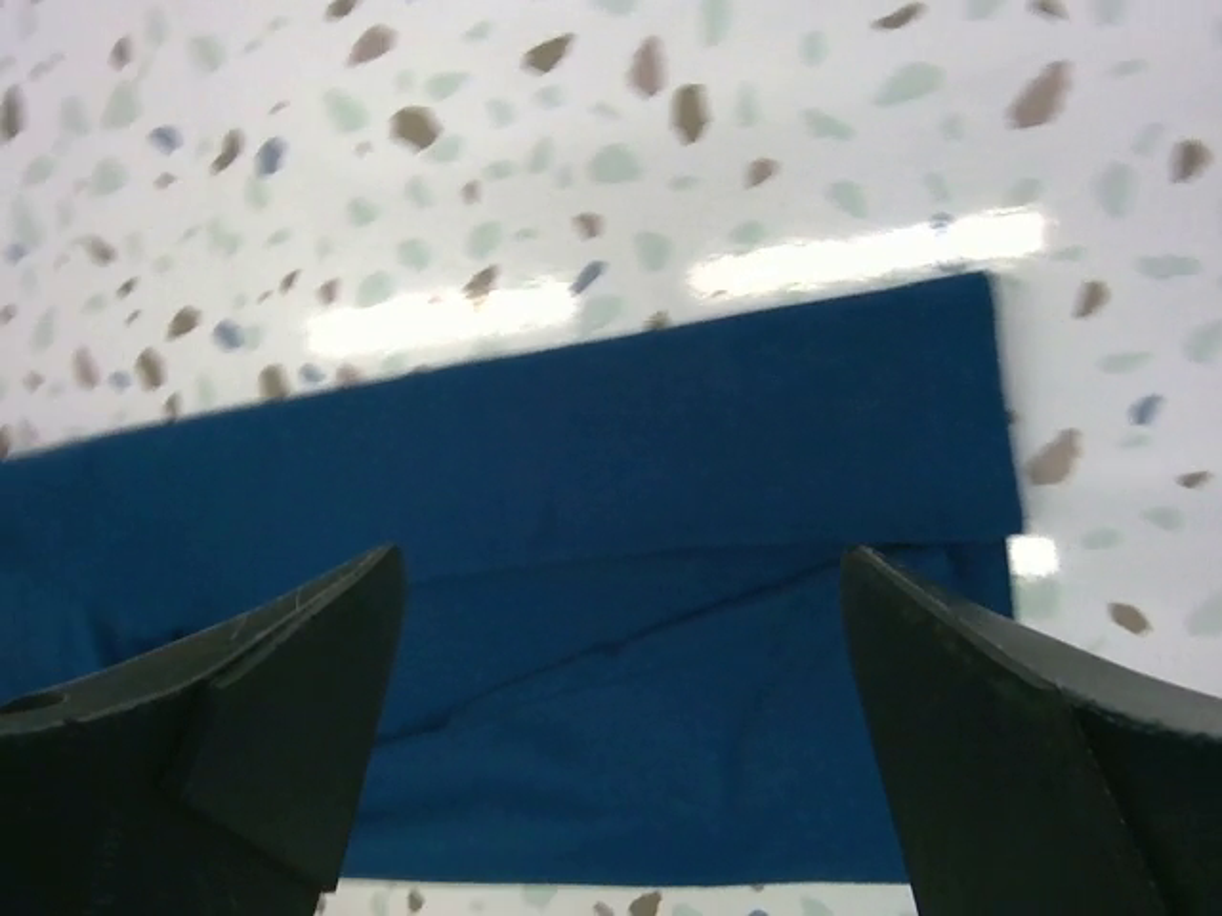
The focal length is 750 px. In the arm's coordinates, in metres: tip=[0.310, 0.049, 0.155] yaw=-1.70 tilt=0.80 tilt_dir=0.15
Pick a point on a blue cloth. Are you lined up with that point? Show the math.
Blue cloth: at (621, 516)
Going straight down, the gripper lands at: (727, 476)
Gap right in the picture ≈ -0.041 m
Gap up in the picture ≈ -0.017 m
Picture right, in the arm's axes = (cos(yaw), sin(yaw)) = (cos(-1.70), sin(-1.70)) = (-0.129, -0.992)
Picture up, in the arm's axes = (-sin(yaw), cos(yaw)) = (0.992, -0.129)
Move = gap right × picture right + gap up × picture up = -0.041 × (-0.129, -0.992) + (-0.017) × (0.992, -0.129) = (-0.012, 0.043) m
Goal = tip + move = (0.310, 0.049) + (-0.012, 0.043) = (0.298, 0.092) m
Length of the move = √((-0.012)² + 0.043²) = 0.045 m
Lined up (within 0.02 m)? 0.045 ≥ 0.02, so no
